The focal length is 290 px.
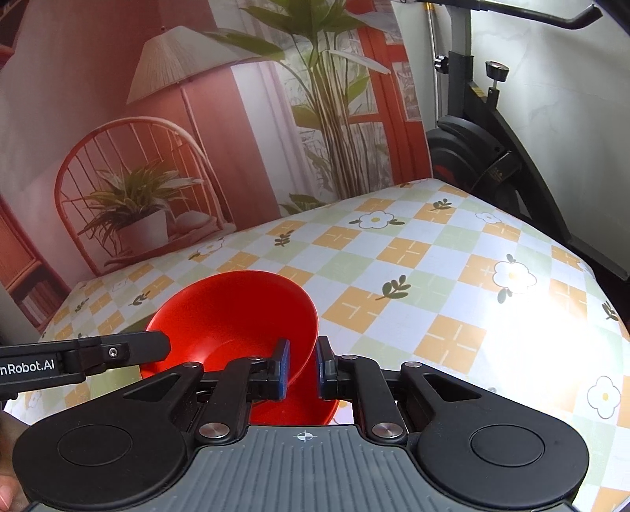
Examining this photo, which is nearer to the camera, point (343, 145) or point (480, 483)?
point (480, 483)

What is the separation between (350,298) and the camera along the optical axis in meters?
0.33

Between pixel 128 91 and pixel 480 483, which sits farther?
pixel 128 91

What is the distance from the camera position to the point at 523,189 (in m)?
0.48

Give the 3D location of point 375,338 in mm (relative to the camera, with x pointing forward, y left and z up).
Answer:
(276, -73, -62)

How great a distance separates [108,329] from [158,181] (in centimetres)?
34.4

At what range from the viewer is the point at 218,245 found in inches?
21.02

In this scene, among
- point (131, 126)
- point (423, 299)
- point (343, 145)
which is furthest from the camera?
point (343, 145)

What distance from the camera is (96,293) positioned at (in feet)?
1.79

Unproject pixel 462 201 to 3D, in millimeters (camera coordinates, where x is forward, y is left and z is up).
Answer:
(428, -269, 123)

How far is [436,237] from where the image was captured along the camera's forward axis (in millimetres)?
370

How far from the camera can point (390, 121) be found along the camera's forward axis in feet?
1.91

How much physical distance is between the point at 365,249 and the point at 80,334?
20.66 inches

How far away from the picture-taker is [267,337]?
0.19m

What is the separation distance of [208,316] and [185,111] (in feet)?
1.66

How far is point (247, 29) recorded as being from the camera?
16.87 inches

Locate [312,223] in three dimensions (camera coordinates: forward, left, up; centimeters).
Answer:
(49.7, -2.0, 8.7)

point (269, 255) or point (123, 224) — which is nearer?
point (269, 255)

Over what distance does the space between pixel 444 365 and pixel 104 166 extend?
707 millimetres

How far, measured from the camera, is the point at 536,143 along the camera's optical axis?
59.8 centimetres

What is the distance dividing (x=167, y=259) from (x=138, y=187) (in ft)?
0.64

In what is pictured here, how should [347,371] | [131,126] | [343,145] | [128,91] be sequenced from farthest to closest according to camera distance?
[343,145], [131,126], [128,91], [347,371]

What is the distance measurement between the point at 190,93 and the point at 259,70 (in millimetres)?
148
